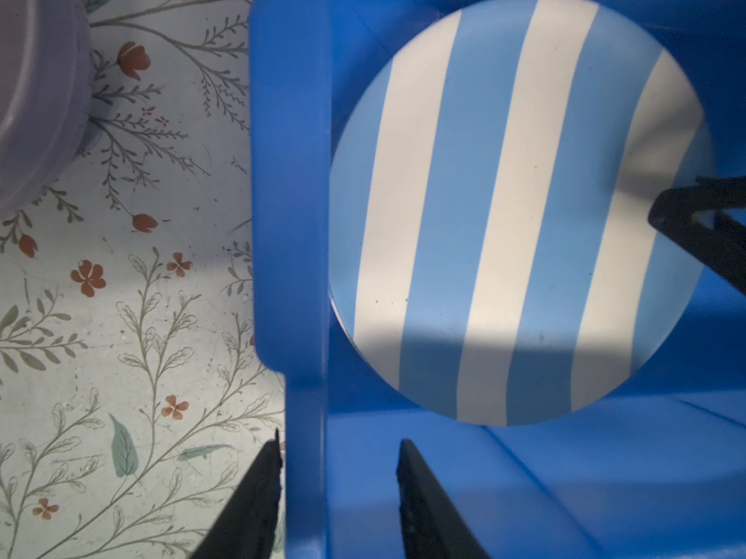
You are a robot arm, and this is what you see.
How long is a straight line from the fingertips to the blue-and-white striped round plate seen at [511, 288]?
134 mm

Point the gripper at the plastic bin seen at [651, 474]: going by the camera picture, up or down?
Down

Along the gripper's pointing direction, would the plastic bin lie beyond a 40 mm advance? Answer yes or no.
No

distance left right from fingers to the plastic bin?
139 mm to the right

